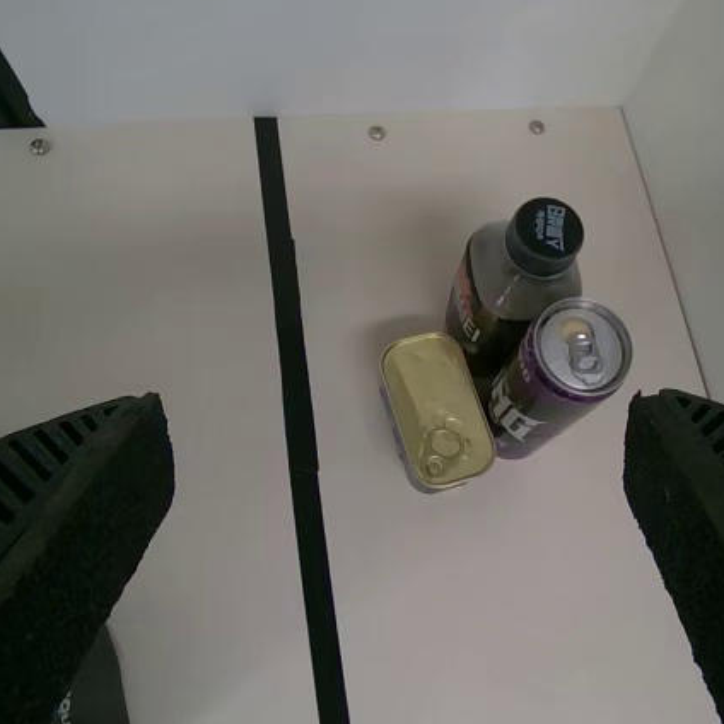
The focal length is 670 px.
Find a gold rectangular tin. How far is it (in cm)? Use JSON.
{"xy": [437, 407], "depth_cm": 43.5}
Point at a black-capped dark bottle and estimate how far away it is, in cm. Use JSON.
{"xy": [497, 301], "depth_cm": 38.3}
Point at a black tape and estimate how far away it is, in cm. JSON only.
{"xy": [296, 371], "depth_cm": 47.7}
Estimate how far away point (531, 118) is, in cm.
59.0
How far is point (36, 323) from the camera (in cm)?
45.7
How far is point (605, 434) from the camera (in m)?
0.50
